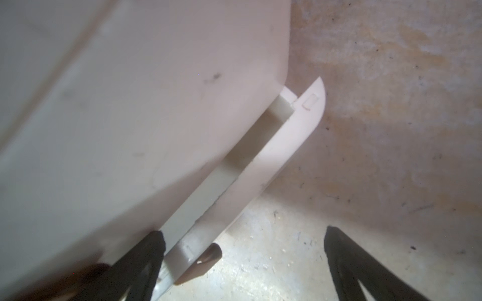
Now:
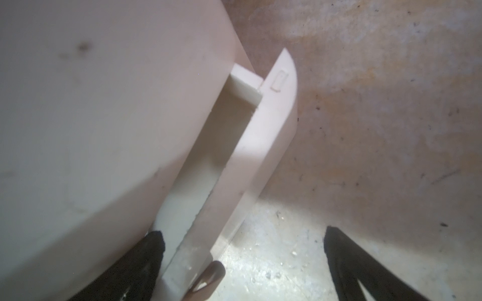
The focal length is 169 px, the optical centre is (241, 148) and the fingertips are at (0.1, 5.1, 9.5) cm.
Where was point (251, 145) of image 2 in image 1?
[277, 149]
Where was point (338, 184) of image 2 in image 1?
[333, 197]
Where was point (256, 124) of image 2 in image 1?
[284, 132]
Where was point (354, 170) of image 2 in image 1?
[348, 188]
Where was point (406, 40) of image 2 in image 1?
[410, 89]
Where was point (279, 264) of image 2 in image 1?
[268, 257]
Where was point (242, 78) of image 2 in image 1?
[282, 94]
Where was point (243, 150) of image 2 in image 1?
[269, 151]
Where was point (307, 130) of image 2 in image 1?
[314, 145]
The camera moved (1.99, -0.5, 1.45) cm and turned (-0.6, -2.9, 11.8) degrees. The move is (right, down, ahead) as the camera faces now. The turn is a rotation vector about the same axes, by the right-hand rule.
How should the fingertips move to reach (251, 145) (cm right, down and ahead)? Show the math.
In image 1: (277, 149)
Lens distortion: small
Corrected for the turn = (277, 149) rotated by (0.6, 2.9, -11.8) degrees = (285, 139)
Shift in x = 285 - 251 = 34 px
Pixels from centre = 285 - 241 = 44 px
Depth = (focal length * move right - pixels from centre * move ahead) / shift = (169 * 1.99 - 44 * 1.45) / 34 = (336.31 - 63.8) / 34 = 272.51 / 34 = 8.0 cm
Right of the camera = (x - centre x) * depth / focal length = (251 - 241) * 8.0 / 169 = 0.5 cm
Down from the camera = (y - centre y) * depth / focal length = (145 - 148) * 8.0 / 169 = -0.1 cm
Offset = (right, down, depth) - fingertips = (0.5, -0.1, 8.0) - (0.1, 5.1, 9.5) = (0.4, -5.2, -1.5) cm
Would closing now pinch that exact spot? no
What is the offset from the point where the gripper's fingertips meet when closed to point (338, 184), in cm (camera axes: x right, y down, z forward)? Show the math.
In image 1: (333, 197)
Lens distortion: small
Corrected for the turn = (333, 197) rotated by (0.6, 2.9, -11.8) degrees = (352, 175)
Shift in x = 352 - 338 = 14 px
Pixels from centre = 352 - 241 = 111 px
Depth = (focal length * move right - pixels from centre * move ahead) / shift = (169 * 1.99 - 111 * 1.45) / 14 = (336.31 - 160.95) / 14 = 175.36 / 14 = 12.5 cm
Right of the camera: about 7.1 cm
Down from the camera: about 2.5 cm
Offset = (right, down, depth) - fingertips = (7.1, 2.5, 12.5) - (0.1, 5.1, 9.5) = (7.0, -2.6, 3.0) cm
Would closing now pinch that exact spot? no
